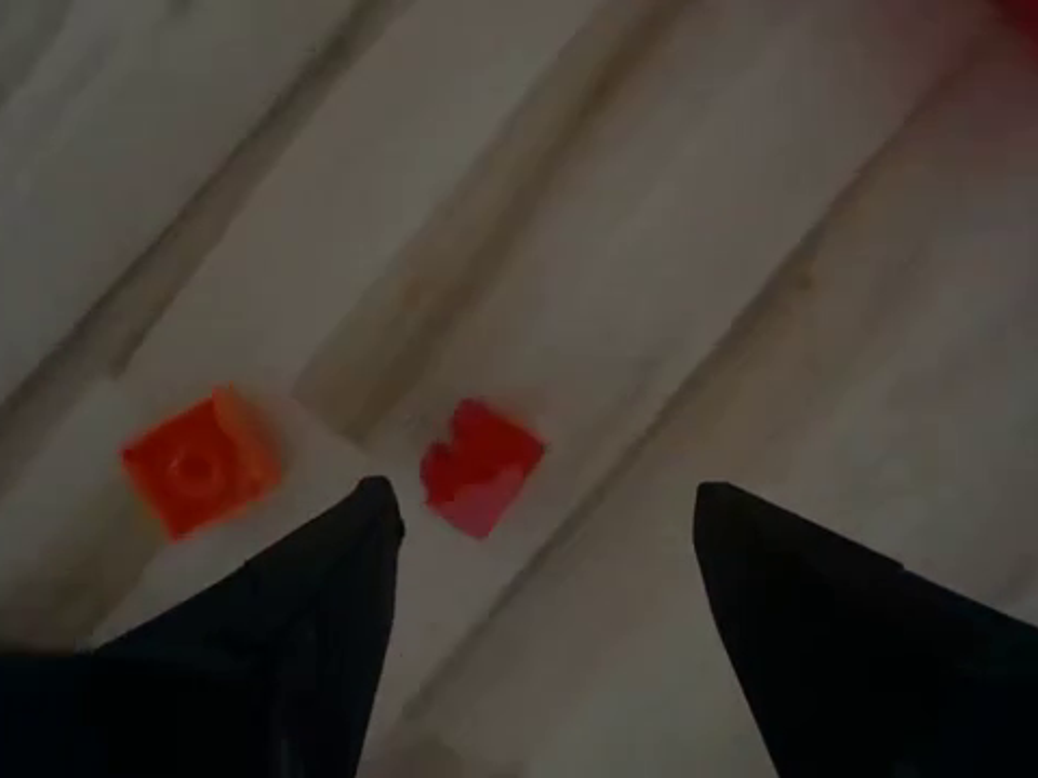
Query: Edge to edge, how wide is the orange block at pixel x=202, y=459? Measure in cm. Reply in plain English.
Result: To fit around the orange block at pixel x=202, y=459, the fingers should spread 4.0 cm.
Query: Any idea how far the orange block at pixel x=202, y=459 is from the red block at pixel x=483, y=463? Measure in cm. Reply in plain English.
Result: Going straight from the orange block at pixel x=202, y=459 to the red block at pixel x=483, y=463 covers 7.7 cm.
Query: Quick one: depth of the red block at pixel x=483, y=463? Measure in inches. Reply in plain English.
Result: The distance between the lens and the red block at pixel x=483, y=463 is 7.4 in.
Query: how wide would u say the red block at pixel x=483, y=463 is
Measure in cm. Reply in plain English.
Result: To fit around the red block at pixel x=483, y=463, the fingers should spread 2.7 cm.
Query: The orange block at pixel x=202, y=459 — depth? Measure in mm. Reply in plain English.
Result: The orange block at pixel x=202, y=459 is at a depth of 191 mm.
